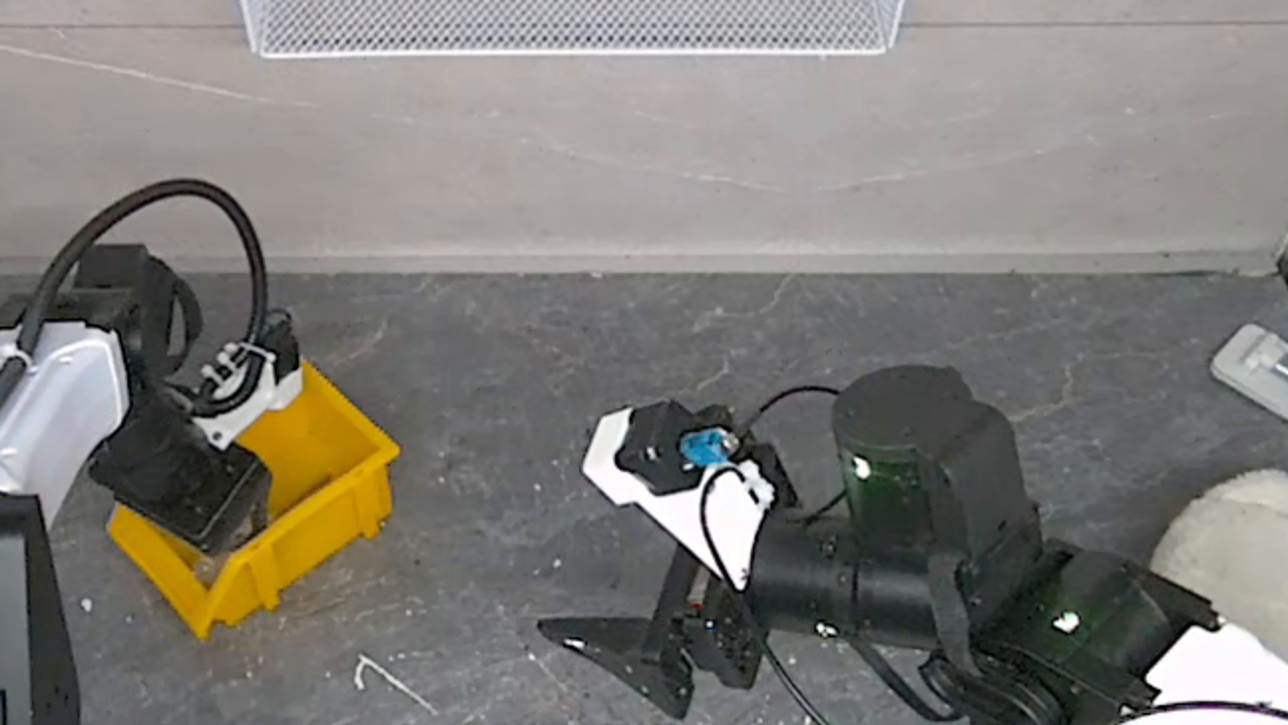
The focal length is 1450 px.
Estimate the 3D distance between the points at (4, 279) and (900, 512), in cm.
90.5
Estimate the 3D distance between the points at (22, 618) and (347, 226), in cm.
72.2
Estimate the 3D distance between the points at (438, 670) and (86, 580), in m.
0.27
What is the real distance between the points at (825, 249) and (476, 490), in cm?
40.1
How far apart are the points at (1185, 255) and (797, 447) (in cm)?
43.2
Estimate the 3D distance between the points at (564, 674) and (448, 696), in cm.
8.0
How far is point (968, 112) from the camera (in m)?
1.15
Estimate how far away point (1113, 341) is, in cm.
119.9
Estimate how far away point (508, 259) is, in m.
1.26
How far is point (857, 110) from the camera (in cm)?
115.9
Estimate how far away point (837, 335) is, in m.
1.20
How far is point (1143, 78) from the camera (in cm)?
113.5
